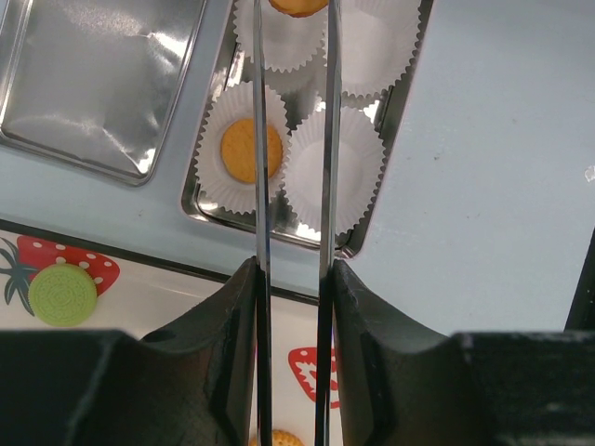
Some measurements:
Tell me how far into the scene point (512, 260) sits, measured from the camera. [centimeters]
Approximately 27.5 centimeters

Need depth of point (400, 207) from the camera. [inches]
Approximately 10.5 inches

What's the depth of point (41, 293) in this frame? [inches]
Approximately 9.8 inches

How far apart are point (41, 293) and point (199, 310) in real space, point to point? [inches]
Approximately 8.6 inches

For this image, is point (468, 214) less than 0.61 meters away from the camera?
Yes

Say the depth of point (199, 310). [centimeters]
Approximately 9.4 centimeters

